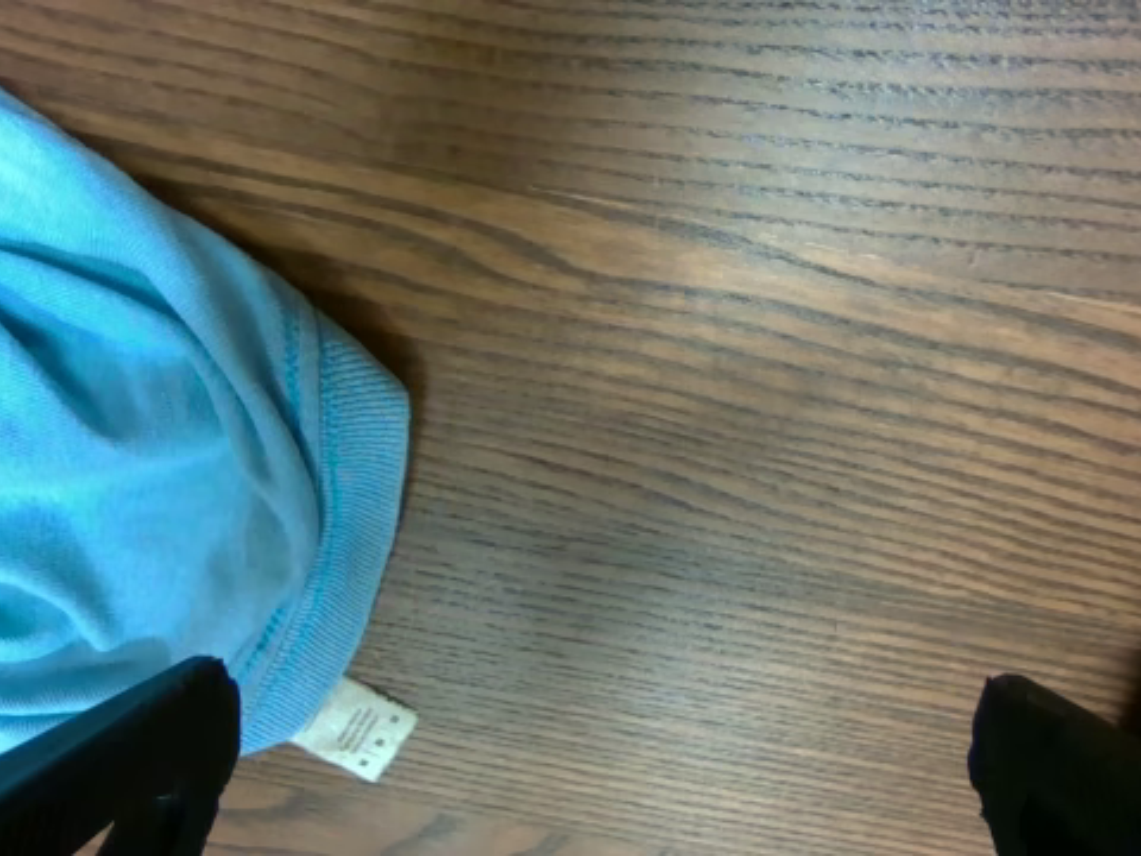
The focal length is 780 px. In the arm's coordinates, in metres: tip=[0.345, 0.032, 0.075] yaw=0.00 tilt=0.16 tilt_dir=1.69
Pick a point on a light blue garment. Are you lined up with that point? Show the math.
Light blue garment: at (129, 426)
Going straight down, the gripper lands at: (613, 469)
Offset right in the picture ≈ -0.103 m
Offset up in the picture ≈ 0.013 m
Picture right, in the arm's axes = (cos(yaw), sin(yaw)) = (cos(0.00), sin(0.00)) = (1.000, 0.000)
Picture up, in the arm's axes = (-sin(yaw), cos(yaw)) = (0.000, 1.000)
Move = offset right × picture right + offset up × picture up = -0.103 × (1.000, 0.000) + 0.013 × (0.000, 1.000) = (-0.103, 0.013) m
Target = tip + move = (0.345, 0.032) + (-0.103, 0.013) = (0.242, 0.045) m
Distance to move = √((-0.103)² + 0.013²) = 0.104 m
Lined up (within 0.02 m)? 0.104 ≥ 0.02, so no
